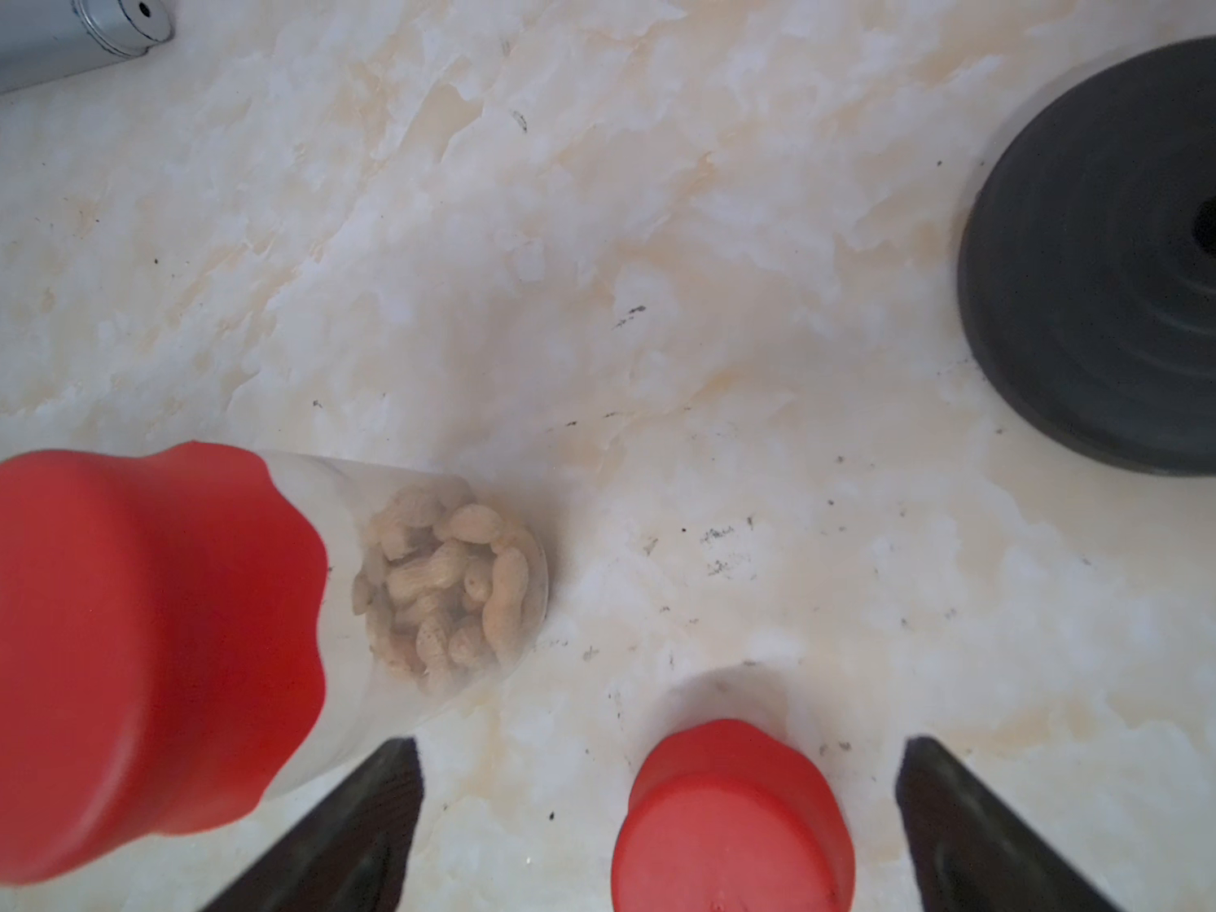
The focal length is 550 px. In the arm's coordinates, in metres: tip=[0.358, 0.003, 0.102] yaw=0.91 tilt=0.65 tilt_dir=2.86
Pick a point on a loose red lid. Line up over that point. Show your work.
Loose red lid: at (733, 853)
Where the gripper would land: (735, 670)
Gap right in the image ≈ 0.004 m
Gap up in the image ≈ -0.038 m
Image right, in the arm's axes = (cos(yaw), sin(yaw)) = (cos(0.91), sin(0.91)) = (0.614, 0.790)
Image up, in the arm's axes = (-sin(yaw), cos(yaw)) = (-0.790, 0.614)
Move = gap right × image right + gap up × image up = 0.004 × (0.614, 0.790) + (-0.038) × (-0.790, 0.614) = (0.032, -0.020) m
Target = tip + move = (0.358, 0.003) + (0.032, -0.020) = (0.390, -0.017) m
Length of the move = √(0.032² + (-0.020)²) = 0.038 m
Lined up to begin with (within 0.02 m)? 0.038 ≥ 0.02, so no
